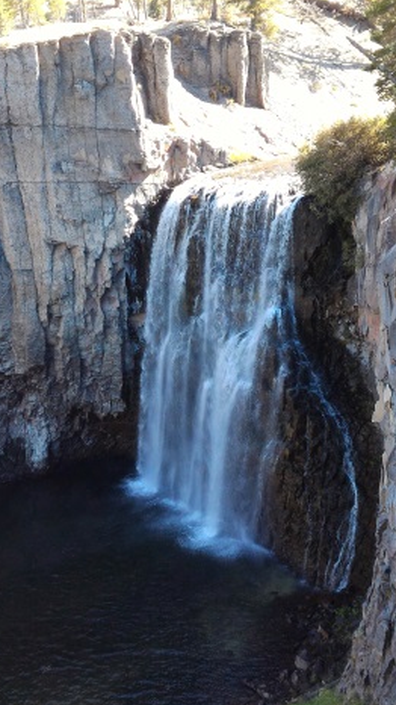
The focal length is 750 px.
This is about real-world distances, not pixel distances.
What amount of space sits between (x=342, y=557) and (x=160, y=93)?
1854 cm

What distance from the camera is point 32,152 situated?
26192 millimetres

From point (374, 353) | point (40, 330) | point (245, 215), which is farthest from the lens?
point (40, 330)

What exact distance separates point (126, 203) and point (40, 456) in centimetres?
1020

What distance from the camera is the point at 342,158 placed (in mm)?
19942

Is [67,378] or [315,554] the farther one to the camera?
[67,378]

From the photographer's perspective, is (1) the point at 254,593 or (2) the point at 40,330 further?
(2) the point at 40,330

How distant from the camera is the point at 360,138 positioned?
19.9 metres

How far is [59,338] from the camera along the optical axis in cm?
2824

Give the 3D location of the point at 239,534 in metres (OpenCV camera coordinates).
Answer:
(1.28, 5.63, 23.33)

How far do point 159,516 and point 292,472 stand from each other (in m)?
5.42

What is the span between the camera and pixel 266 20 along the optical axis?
42443mm

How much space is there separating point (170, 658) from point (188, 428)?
9.44m

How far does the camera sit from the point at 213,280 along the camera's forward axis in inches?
970

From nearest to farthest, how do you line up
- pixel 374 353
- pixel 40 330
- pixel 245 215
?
1. pixel 374 353
2. pixel 245 215
3. pixel 40 330

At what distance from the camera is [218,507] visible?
24.3m

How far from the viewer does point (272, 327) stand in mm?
22143

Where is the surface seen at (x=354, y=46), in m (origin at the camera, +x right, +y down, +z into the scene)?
(9.53, -18.66, 46.13)

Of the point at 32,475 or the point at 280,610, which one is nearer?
the point at 280,610

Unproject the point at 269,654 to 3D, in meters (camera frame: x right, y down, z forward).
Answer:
(1.69, 7.11, 17.84)

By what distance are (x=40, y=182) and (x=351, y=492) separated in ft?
49.6

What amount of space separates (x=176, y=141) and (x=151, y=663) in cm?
1871

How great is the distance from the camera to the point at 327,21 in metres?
48.2
